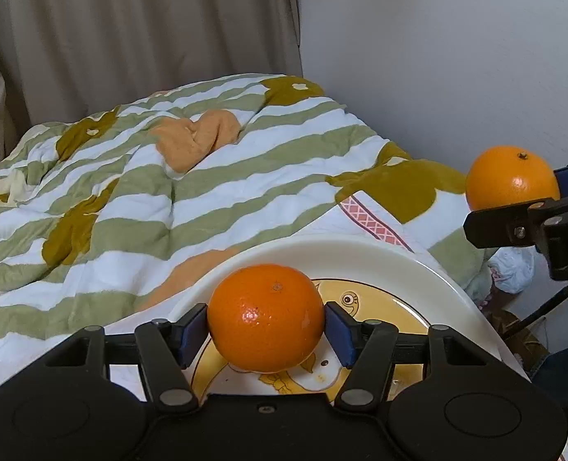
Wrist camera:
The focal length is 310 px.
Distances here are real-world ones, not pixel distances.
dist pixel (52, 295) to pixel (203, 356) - 0.432 m
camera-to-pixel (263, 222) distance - 0.463 m
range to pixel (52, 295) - 0.416 m
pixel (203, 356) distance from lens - 0.170 m
